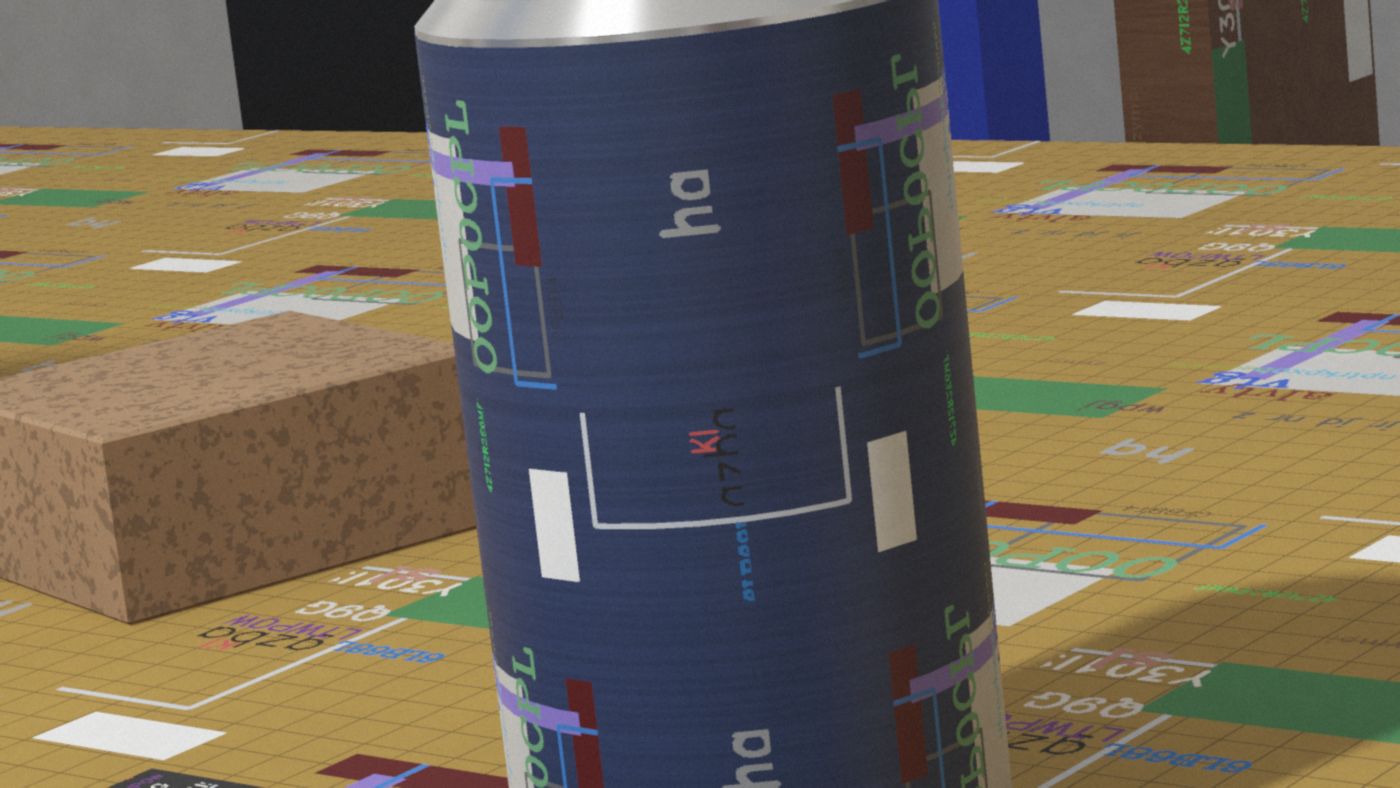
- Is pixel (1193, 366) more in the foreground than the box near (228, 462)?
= Nope.
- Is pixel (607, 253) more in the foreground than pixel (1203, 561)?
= Yep.
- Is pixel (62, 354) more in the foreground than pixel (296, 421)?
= Nope.
